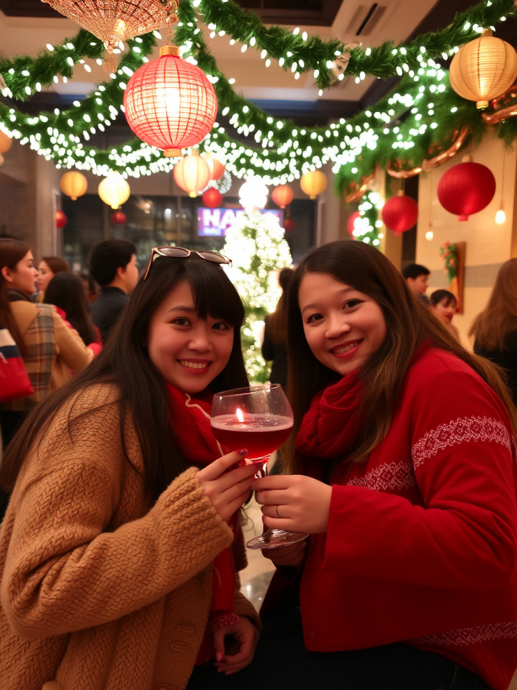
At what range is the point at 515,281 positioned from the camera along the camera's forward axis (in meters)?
3.09

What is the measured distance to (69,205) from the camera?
10883 mm

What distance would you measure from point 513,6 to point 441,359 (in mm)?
3577

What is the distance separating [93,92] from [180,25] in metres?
1.48

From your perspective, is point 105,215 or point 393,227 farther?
point 105,215

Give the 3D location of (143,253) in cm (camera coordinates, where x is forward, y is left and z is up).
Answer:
(1105, 236, 188)

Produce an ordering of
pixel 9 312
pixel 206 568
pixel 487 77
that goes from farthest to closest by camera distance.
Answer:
pixel 487 77 → pixel 9 312 → pixel 206 568

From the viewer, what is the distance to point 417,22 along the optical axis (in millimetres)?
5574

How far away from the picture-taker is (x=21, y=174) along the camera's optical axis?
903 centimetres

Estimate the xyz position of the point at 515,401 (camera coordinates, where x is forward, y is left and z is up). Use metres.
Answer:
(2.97, -1.41, -0.31)

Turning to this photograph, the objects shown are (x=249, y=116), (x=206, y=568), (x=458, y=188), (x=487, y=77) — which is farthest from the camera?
(x=249, y=116)

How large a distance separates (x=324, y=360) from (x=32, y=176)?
30.7ft

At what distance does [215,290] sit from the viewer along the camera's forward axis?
4.62 feet

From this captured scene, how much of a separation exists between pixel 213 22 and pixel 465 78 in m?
1.74

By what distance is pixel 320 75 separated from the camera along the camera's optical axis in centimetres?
404

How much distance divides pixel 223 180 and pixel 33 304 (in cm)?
616

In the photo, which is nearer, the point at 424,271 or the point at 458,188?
the point at 458,188

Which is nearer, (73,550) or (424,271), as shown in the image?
(73,550)

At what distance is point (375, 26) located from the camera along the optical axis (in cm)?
577

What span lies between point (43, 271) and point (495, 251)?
4527 millimetres

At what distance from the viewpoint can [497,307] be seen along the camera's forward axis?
3.08 m

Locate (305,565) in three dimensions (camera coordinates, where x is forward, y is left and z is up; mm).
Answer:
(1338, -118, -545)

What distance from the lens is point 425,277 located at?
18.5ft
